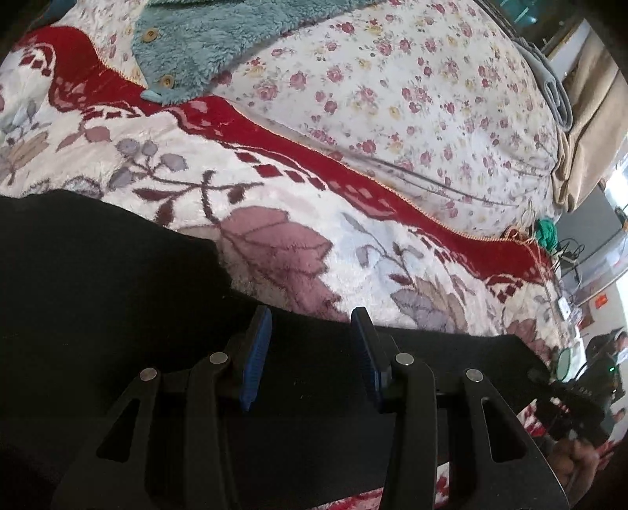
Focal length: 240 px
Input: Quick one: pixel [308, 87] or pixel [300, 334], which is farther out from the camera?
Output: When pixel [300, 334] and pixel [308, 87] are compared by camera distance, the farther is pixel [308, 87].
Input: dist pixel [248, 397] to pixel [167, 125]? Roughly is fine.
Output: Straight-line distance, pixel [248, 397] to pixel [167, 125]: 10 in.
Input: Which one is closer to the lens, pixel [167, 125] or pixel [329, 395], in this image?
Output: Of the two, pixel [167, 125] and pixel [329, 395], the one nearest the camera is pixel [329, 395].
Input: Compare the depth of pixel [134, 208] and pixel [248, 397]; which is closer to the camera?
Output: Depth-wise, of pixel [134, 208] and pixel [248, 397], the nearer is pixel [248, 397].
